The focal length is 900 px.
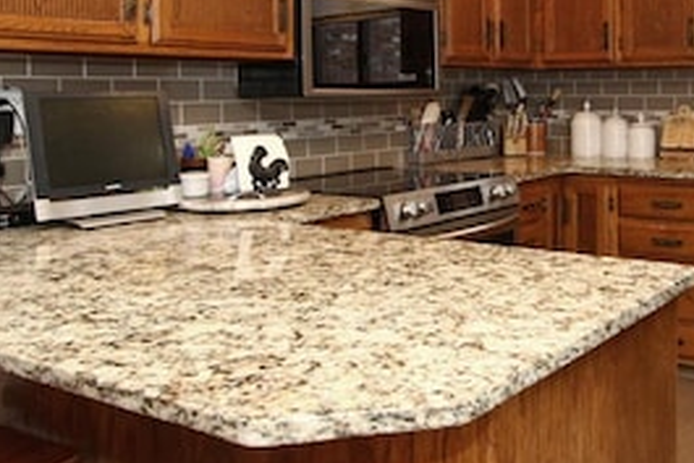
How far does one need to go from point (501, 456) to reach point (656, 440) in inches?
22.1

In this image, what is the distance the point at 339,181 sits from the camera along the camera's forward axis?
11.9 ft

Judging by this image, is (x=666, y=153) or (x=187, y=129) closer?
(x=187, y=129)

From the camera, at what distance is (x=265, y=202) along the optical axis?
9.21 feet

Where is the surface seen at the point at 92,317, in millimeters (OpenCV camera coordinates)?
(-373, 128, 1450)

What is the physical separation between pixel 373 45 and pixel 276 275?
73.1 inches

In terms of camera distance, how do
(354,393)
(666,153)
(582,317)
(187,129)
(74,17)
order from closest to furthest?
(354,393), (582,317), (74,17), (187,129), (666,153)

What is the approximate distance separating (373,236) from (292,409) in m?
1.19

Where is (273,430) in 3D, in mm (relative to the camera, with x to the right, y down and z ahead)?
(-69, 199, 940)

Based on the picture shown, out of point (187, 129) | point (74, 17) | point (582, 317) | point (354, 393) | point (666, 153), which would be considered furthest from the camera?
point (666, 153)

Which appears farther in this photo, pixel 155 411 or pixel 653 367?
pixel 653 367

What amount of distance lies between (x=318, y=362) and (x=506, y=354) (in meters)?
0.23

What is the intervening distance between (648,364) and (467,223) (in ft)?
6.01

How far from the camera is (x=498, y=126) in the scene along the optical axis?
4.65 metres

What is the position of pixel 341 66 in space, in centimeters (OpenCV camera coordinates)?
(-1, -60, 329)

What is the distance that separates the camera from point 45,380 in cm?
121

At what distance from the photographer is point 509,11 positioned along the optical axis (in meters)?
4.20

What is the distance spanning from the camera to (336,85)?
3.30 meters

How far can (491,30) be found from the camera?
408 centimetres

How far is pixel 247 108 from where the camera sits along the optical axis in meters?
3.45

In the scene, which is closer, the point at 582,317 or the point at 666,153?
the point at 582,317

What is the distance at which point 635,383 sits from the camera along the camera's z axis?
1.50 m

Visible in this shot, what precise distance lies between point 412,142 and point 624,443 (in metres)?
2.79
